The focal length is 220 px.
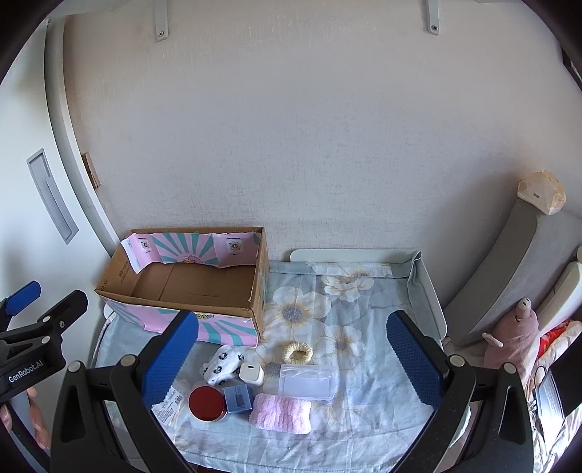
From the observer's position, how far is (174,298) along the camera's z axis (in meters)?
0.398

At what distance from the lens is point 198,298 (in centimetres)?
40.6
